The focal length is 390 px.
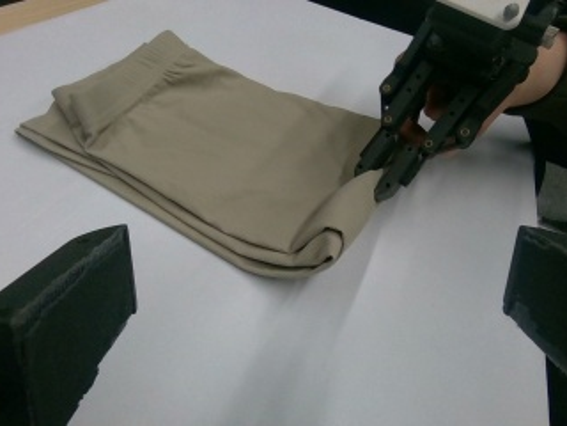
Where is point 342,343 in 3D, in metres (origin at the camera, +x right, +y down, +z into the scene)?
(0.032, 0.071, 0.210)

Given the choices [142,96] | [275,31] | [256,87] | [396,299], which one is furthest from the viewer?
[275,31]

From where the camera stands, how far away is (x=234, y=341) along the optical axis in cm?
20.0

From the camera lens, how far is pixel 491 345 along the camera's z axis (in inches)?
8.86

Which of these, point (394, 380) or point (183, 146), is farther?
point (183, 146)

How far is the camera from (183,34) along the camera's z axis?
0.425m

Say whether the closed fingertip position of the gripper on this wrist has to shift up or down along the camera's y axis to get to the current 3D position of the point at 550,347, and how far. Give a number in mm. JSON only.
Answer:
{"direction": "down", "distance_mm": 20}

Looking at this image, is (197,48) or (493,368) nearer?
(493,368)

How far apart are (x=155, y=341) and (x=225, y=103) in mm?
207

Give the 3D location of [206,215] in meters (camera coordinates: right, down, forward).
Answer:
(-0.049, 0.002, 0.244)

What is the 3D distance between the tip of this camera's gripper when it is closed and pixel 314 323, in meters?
0.116

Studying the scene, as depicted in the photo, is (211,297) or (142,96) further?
(142,96)

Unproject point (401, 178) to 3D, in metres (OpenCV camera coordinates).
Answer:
(0.077, -0.023, 0.250)

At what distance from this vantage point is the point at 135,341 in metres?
0.191

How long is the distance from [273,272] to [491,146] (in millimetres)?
277

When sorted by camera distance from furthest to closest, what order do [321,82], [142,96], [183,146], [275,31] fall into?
[275,31] > [321,82] > [142,96] > [183,146]

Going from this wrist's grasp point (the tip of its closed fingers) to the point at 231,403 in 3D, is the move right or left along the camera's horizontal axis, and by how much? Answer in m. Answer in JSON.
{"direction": "left", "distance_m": 0.035}

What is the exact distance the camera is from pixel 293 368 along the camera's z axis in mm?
196

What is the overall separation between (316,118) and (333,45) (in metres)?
0.194

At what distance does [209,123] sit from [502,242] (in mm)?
242

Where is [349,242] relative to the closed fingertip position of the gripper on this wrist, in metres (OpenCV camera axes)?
(0.029, 0.010, 0.111)

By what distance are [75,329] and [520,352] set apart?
245 millimetres

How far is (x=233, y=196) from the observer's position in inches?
10.24

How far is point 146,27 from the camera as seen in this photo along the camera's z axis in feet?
1.380

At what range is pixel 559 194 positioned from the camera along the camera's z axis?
1558 millimetres

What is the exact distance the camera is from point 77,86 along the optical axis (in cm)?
29.1

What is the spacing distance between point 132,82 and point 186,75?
46 millimetres
